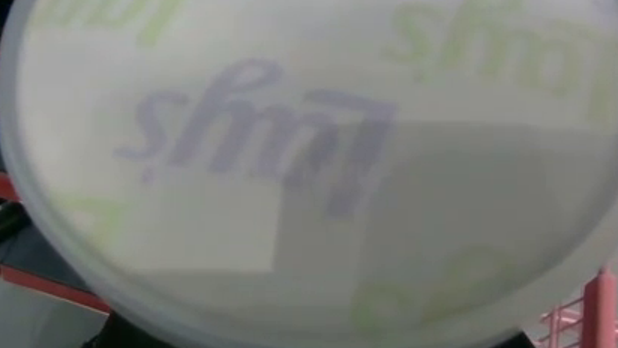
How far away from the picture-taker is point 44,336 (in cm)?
103.5

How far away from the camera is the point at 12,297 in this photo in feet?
3.50

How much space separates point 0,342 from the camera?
102.3 centimetres

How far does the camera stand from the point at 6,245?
1038mm

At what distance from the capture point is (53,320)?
104.9 cm
